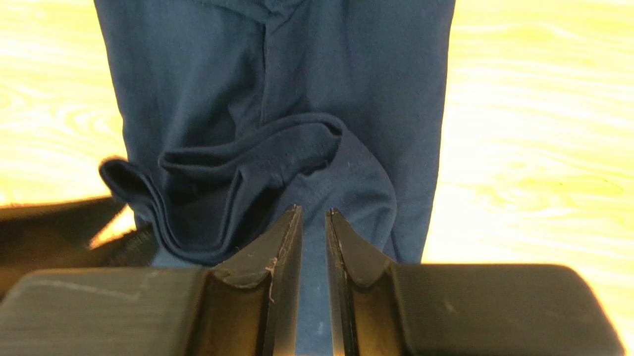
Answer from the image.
Q1. what sideways move puts the gripper in line with the navy cloth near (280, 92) in centimetres?
A1. left: 1.8

Q2. what is distance of the navy cloth to the camera
[centimetres] Number only.
A2. 18.6

